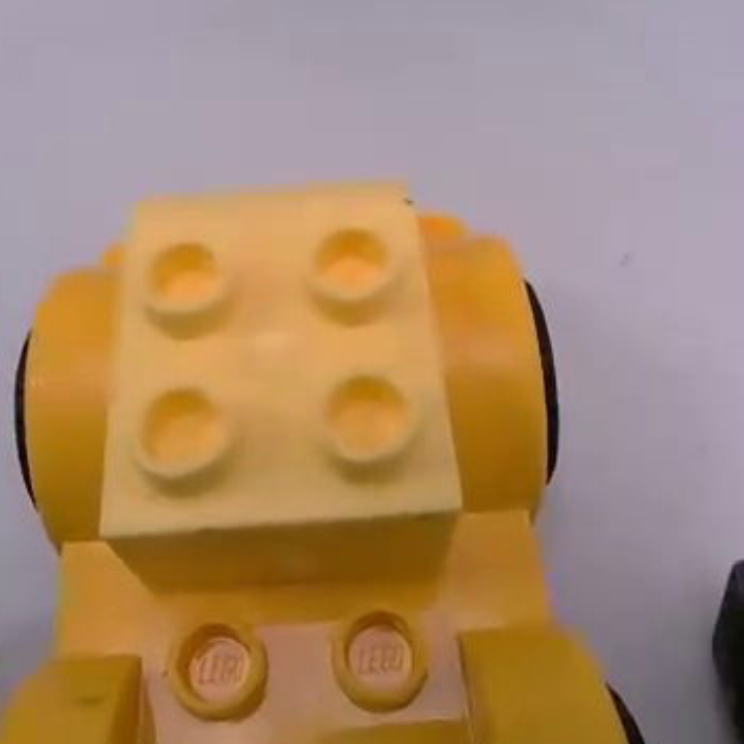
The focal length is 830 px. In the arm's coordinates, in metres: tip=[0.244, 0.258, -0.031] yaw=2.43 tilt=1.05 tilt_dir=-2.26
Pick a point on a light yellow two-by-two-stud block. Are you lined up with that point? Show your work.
Light yellow two-by-two-stud block: at (275, 356)
Where the gripper would land if lowered vertically: (315, 616)
Error right in the picture ≈ -0.003 m
Error up in the picture ≈ 0.017 m
Picture right, in the arm's axes = (cos(yaw), sin(yaw)) = (cos(2.43), sin(2.43)) = (-0.757, 0.653)
Picture up, in the arm's axes = (-sin(yaw), cos(yaw)) = (-0.653, -0.757)
Move = error right × picture right + error up × picture up = -0.003 × (-0.757, 0.653) + 0.017 × (-0.653, -0.757) = (-0.009, -0.015) m
Target = tip + move = (0.244, 0.258) + (-0.009, -0.015) = (0.235, 0.243) m
Distance to move = √((-0.009)² + (-0.015)²) = 0.017 m
Lined up (within 0.02 m)? 0.017 < 0.02, so yes
